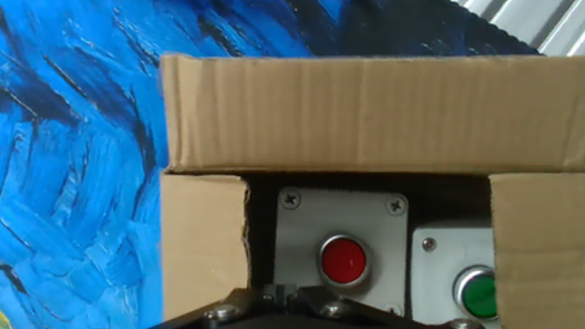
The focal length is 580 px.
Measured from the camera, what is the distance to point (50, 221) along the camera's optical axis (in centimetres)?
42.3

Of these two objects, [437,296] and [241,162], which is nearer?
[241,162]

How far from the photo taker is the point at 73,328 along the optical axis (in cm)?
42.1

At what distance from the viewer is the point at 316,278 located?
0.326 m

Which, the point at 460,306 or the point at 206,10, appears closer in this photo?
the point at 460,306

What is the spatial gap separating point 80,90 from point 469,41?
0.935 feet

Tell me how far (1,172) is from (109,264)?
0.104 metres

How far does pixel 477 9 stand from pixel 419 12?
4.3 centimetres

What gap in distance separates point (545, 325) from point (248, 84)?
17.1 centimetres

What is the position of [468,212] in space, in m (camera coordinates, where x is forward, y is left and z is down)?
(0.401, -0.120, 0.033)

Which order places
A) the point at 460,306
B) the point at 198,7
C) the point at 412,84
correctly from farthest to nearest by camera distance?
1. the point at 198,7
2. the point at 460,306
3. the point at 412,84

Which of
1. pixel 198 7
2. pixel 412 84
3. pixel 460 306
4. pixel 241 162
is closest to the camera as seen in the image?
pixel 412 84

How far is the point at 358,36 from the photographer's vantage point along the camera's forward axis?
41.9 centimetres

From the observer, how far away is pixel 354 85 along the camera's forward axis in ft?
0.829

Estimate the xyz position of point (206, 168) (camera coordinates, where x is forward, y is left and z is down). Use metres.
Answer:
(0.278, 0.041, 0.002)

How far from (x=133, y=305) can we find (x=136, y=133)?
12.3 cm

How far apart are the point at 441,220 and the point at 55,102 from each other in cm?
28.3

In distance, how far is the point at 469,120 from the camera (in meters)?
0.260

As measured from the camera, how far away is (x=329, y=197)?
0.329 meters

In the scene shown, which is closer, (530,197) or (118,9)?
(530,197)

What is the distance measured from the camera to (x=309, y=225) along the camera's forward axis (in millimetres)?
328

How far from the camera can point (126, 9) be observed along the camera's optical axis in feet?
1.393

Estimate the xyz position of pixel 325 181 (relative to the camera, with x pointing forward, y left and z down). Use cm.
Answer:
(33.2, -1.9, 1.0)
